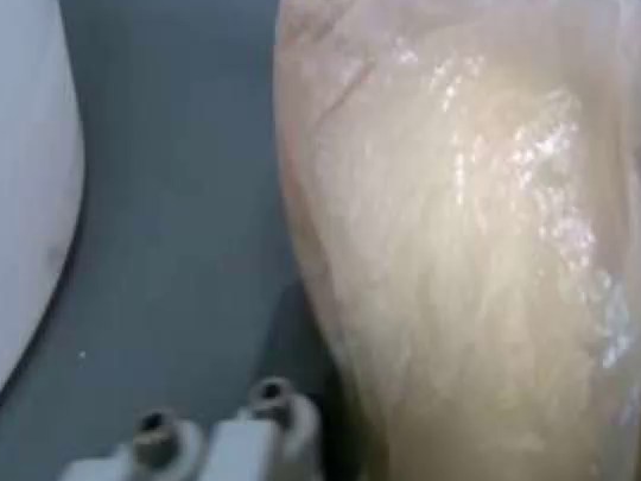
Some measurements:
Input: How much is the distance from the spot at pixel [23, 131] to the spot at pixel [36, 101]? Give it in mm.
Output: 7
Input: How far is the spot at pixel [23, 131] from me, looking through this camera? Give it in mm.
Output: 137
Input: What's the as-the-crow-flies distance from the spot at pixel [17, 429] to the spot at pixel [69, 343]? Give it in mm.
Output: 16
